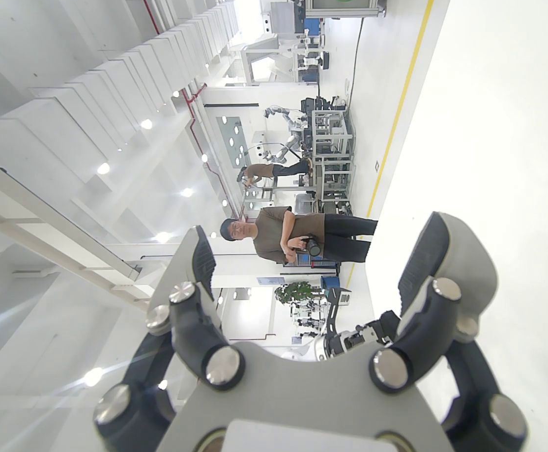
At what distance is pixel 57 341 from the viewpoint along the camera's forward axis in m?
4.036

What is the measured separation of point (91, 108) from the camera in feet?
8.968

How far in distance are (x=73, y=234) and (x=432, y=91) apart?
3873mm

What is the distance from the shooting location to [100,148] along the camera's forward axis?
290.1 cm

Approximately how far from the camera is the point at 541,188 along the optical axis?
0.622 ft

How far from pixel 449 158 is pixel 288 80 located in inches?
259.00

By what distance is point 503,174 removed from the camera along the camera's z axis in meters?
0.236

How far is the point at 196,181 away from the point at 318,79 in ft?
13.490

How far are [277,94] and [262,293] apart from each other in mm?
5535

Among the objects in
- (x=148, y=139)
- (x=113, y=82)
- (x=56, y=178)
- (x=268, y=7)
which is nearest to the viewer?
(x=56, y=178)

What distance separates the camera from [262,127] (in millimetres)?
5975

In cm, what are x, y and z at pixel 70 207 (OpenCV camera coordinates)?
(-259.7, -26.8, 334.6)

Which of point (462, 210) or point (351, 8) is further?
point (351, 8)

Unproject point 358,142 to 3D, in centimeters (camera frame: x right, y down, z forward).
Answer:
(151.7, -148.2, 358.2)

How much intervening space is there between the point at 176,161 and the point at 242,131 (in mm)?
2042

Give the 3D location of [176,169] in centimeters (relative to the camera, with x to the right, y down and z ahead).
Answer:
(-204.2, -124.5, 506.3)

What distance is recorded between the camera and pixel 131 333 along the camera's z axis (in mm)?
5150

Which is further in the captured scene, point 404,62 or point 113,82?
point 113,82

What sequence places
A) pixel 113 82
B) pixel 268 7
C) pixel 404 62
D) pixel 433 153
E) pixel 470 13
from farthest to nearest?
pixel 268 7
pixel 113 82
pixel 404 62
pixel 433 153
pixel 470 13

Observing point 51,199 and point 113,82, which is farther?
point 113,82

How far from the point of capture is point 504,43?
0.222m

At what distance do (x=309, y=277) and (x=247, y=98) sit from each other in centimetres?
504.1

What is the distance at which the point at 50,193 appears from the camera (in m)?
2.580
